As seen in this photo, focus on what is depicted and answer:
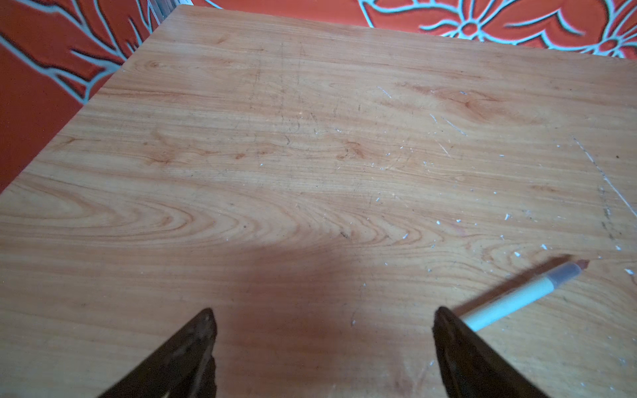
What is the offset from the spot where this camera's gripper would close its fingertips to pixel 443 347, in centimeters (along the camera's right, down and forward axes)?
(5.2, 1.2, 0.2)

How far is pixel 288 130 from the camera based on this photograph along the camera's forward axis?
23.7 centimetres

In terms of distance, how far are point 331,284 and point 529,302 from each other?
0.139 meters

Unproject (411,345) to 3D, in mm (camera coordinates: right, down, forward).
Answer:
(57, 95, 146)

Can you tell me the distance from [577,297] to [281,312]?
0.219 m

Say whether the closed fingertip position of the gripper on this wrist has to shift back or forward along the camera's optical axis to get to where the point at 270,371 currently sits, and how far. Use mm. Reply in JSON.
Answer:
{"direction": "forward", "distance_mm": 42}

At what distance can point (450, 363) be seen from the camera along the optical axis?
0.288 feet

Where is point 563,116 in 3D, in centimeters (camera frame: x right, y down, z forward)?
(29.2, -8.4, 27.2)

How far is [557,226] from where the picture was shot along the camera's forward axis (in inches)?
7.72

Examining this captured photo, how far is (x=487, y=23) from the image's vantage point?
14.43 inches

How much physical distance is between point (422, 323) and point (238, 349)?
12.2 cm

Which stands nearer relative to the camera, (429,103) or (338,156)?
(338,156)

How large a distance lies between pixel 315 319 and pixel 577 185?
278mm

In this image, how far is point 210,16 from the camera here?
1.152 ft

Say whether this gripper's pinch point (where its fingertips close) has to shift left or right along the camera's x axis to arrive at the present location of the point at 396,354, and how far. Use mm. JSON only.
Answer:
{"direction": "right", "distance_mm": 47}

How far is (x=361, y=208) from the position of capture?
195 mm

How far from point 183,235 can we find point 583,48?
0.641 meters

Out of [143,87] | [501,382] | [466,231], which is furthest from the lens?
[143,87]

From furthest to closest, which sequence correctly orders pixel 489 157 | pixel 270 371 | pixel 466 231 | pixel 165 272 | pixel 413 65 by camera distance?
1. pixel 413 65
2. pixel 489 157
3. pixel 466 231
4. pixel 165 272
5. pixel 270 371

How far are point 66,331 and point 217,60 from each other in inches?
11.31

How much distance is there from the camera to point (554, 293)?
0.168 meters

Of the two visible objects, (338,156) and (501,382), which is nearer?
(501,382)

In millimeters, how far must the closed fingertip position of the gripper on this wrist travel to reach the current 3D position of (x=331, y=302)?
67

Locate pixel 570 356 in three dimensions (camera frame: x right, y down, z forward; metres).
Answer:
(0.163, 0.103, 0.148)

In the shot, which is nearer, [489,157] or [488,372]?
[488,372]

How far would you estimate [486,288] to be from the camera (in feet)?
0.548

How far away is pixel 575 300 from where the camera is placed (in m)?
0.166
